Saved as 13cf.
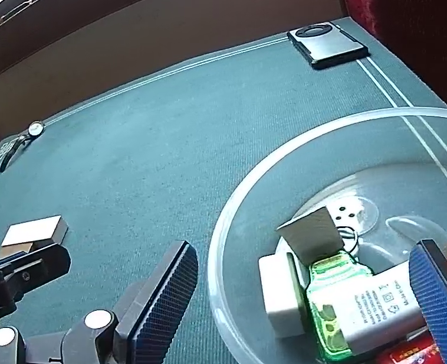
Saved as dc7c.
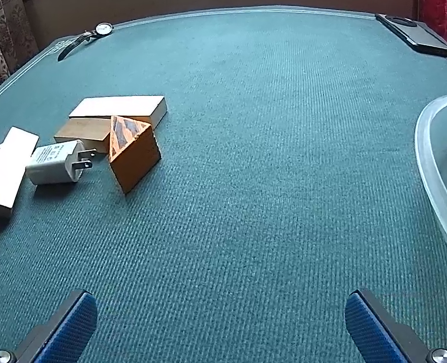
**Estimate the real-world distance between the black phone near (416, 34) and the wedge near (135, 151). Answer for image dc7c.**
About 44.5 cm.

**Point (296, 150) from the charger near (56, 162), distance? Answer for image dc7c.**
approx 17.1 cm

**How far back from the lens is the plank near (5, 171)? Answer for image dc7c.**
About 20.9 cm from the camera.

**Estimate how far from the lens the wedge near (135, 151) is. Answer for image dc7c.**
It's 19.8 cm away.

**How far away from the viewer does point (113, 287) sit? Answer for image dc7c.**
15.4 cm.

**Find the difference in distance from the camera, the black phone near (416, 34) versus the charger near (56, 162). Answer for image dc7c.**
by 17.0 cm

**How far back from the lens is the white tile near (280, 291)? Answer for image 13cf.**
18.0 cm from the camera.

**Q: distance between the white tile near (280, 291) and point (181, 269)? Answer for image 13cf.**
About 8.6 cm, straight-line.

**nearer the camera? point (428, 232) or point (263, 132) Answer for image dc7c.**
Point (428, 232) is nearer the lens.

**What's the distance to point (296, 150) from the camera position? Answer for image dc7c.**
About 21.4 cm from the camera.

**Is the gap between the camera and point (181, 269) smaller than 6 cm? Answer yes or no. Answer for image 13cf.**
No

